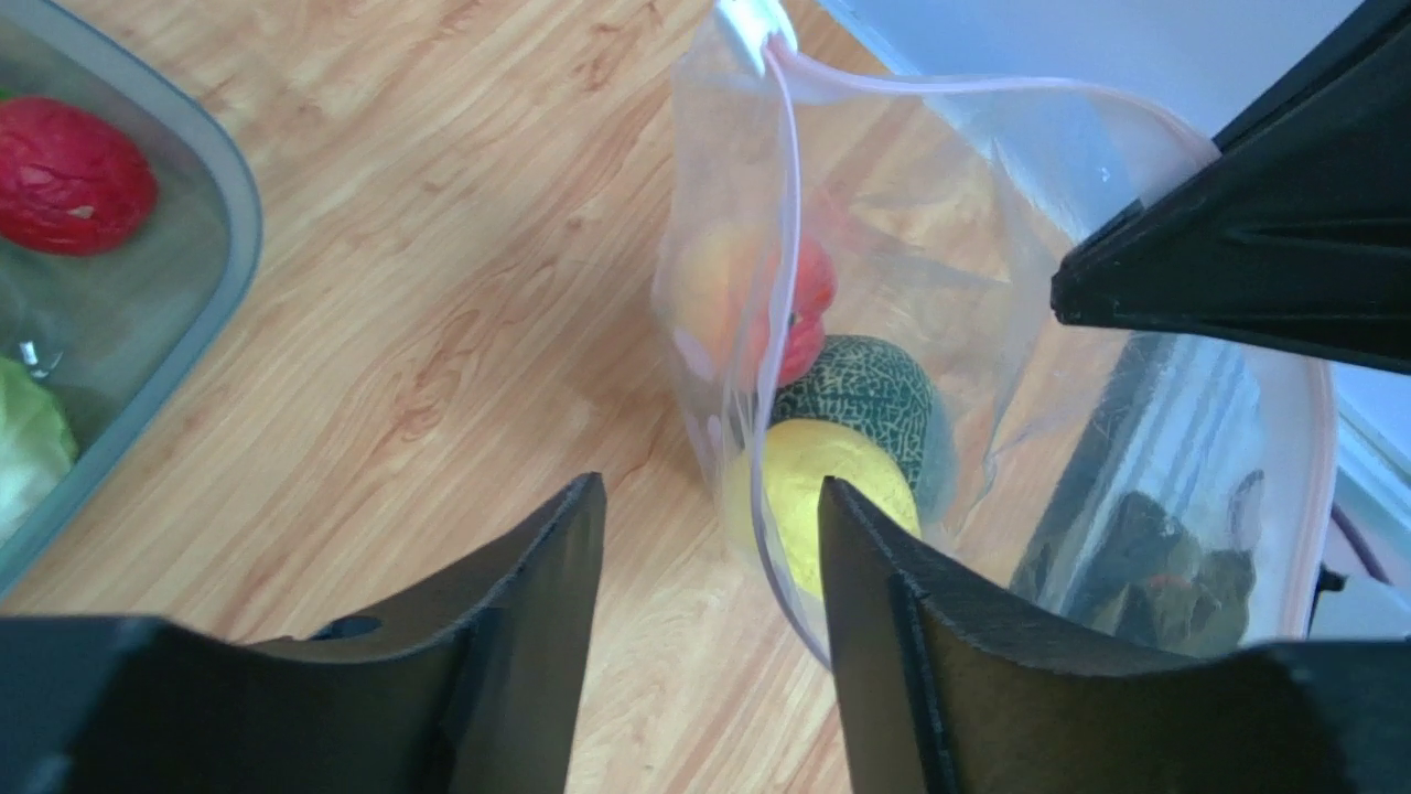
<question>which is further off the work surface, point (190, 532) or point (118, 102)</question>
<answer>point (118, 102)</answer>
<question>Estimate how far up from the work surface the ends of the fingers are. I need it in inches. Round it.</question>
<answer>11 inches</answer>
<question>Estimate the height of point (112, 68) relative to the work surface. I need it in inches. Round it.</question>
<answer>3 inches</answer>
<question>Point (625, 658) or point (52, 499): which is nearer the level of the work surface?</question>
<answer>point (625, 658)</answer>
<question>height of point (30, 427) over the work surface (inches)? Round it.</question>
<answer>2 inches</answer>
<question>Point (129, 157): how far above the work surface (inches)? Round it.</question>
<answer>2 inches</answer>
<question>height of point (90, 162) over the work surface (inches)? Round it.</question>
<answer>2 inches</answer>
